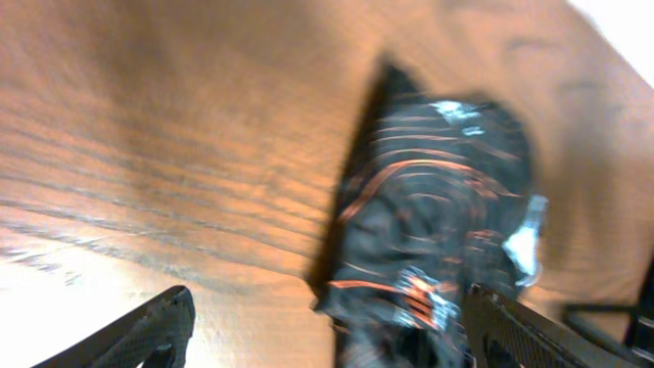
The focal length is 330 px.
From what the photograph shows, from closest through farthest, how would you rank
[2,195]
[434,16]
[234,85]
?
[2,195] → [234,85] → [434,16]

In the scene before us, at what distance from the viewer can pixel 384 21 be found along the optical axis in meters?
0.25

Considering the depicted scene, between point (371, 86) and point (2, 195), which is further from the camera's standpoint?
point (371, 86)

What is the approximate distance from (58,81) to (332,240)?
0.18m

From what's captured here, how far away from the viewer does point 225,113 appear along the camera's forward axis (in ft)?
0.64

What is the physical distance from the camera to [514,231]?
0.29 metres

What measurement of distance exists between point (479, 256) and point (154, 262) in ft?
0.79

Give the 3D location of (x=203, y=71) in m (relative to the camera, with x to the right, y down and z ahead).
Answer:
(-0.071, -0.064, 0.187)

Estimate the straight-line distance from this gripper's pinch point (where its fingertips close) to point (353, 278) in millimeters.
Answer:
138

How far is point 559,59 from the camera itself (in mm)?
369

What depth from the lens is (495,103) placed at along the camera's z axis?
1.043ft

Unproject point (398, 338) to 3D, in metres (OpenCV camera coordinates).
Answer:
(0.051, 0.116, 0.248)

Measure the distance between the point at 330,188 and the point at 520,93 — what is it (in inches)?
9.49

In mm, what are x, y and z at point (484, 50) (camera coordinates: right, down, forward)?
(143, -124, 304)

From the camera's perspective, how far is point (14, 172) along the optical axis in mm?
151

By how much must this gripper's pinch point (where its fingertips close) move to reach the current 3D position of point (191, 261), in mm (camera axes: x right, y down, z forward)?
(-80, 11, 98)

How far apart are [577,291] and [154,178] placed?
53.2 cm

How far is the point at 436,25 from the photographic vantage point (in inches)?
10.69

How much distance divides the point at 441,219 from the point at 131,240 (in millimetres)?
207

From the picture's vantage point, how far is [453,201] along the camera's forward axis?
0.847ft

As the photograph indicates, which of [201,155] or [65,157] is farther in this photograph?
[201,155]

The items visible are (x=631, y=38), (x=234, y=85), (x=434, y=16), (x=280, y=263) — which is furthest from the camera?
(x=631, y=38)

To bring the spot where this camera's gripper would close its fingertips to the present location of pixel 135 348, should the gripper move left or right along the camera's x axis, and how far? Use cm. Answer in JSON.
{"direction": "left", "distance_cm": 3.9}

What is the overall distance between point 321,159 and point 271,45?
0.261 ft

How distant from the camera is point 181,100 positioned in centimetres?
18.3

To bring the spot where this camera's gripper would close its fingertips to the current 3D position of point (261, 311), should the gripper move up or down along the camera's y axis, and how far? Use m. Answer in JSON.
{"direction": "down", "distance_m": 0.050}

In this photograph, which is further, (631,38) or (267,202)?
(631,38)
